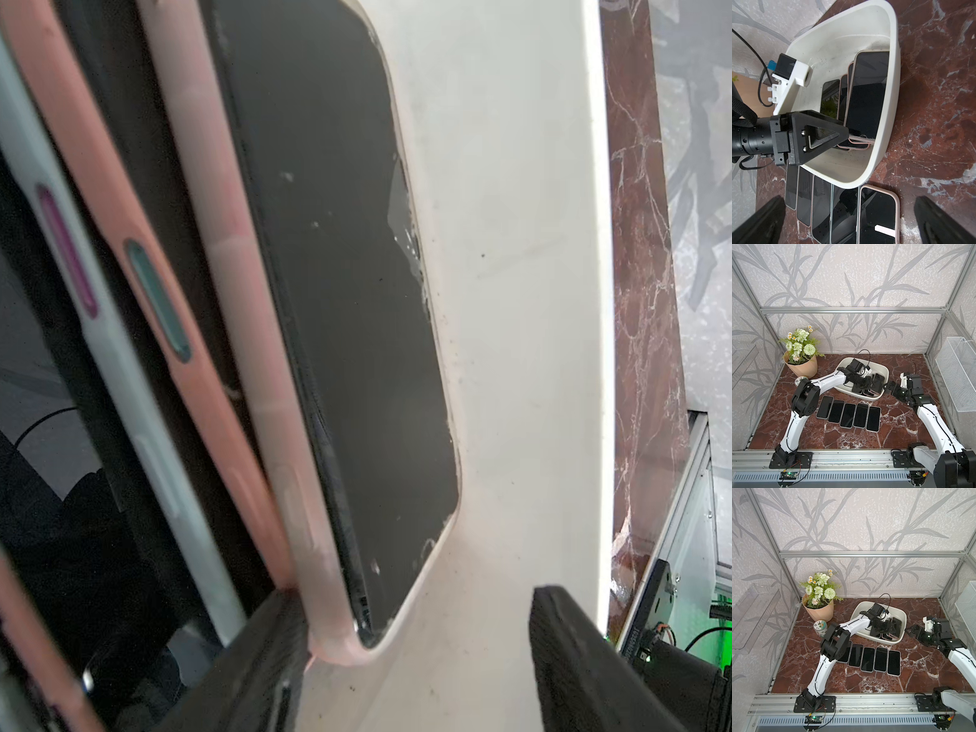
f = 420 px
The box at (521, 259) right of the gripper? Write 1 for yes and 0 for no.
1

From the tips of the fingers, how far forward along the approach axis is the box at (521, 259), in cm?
In the gripper's forward direction, the gap from the tips to the box at (521, 259) measures 7.1 cm.

